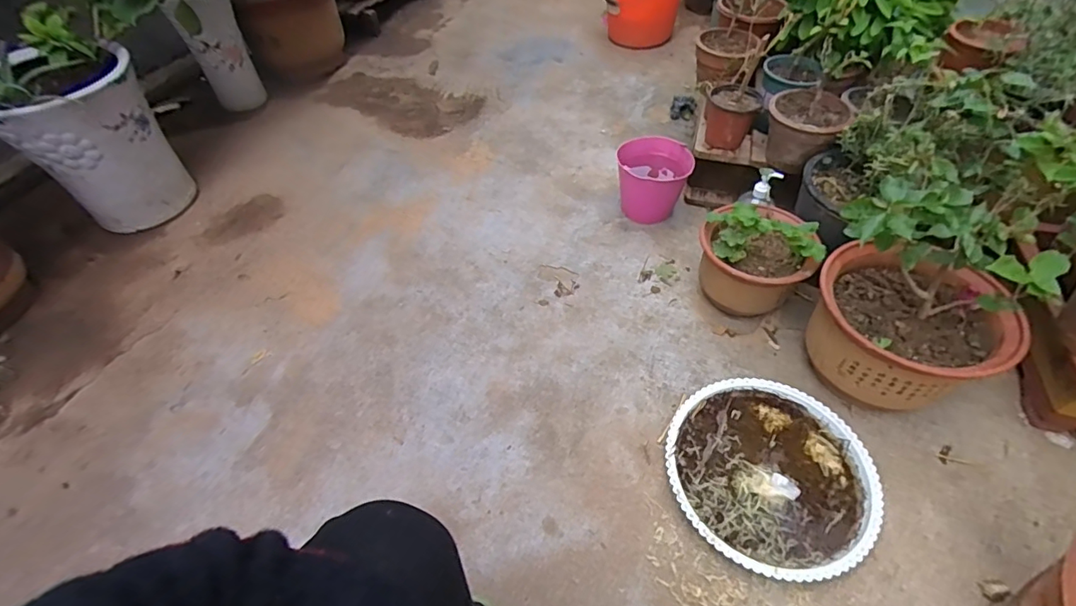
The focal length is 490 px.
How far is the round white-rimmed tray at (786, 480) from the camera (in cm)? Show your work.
Endpoints: (668, 480), (879, 480)
Actual span ≈ 34.3 cm
Span in pixels = 879 − 668 = 211 px
Depth = focal length × actual span ÷ span in pixels = 490 × 34.3 ÷ 211 = 79.7 cm
